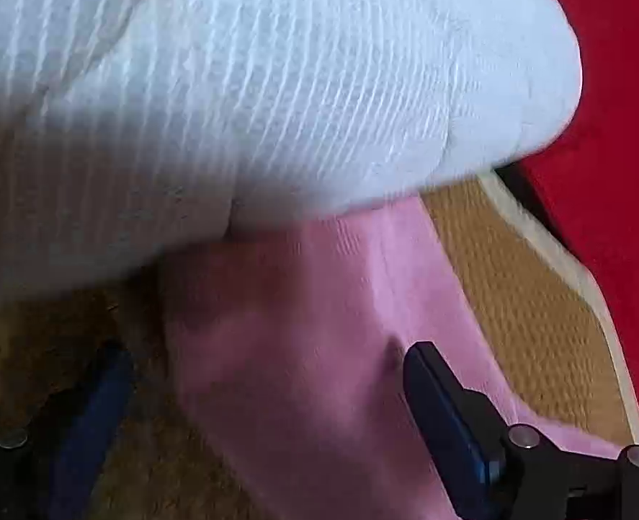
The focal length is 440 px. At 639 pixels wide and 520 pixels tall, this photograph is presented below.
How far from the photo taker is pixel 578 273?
35.8 centimetres

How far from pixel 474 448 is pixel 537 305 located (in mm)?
228

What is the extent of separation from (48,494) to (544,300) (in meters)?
0.306

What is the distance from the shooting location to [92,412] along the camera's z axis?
0.082 m

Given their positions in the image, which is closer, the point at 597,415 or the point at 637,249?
the point at 597,415

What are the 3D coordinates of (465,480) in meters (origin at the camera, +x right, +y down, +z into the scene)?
(0.032, 0.047, 0.082)

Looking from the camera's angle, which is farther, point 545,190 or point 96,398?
point 545,190

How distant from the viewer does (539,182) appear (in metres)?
0.401

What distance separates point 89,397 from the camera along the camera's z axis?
8.2 cm

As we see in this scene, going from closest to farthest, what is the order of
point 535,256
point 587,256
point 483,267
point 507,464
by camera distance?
point 507,464
point 483,267
point 535,256
point 587,256

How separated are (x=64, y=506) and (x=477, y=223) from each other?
0.274 metres

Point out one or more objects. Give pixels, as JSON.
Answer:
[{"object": "pink sleeve", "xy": [326, 385]}, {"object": "white ribbed cloth", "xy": [52, 10]}]

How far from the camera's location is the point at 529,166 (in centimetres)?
40.4

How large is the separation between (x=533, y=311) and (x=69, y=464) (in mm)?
275

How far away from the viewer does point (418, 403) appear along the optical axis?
0.361 ft

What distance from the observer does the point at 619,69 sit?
0.380 meters

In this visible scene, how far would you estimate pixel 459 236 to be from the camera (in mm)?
256

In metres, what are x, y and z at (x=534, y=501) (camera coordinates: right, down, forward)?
(0.039, 0.043, 0.064)
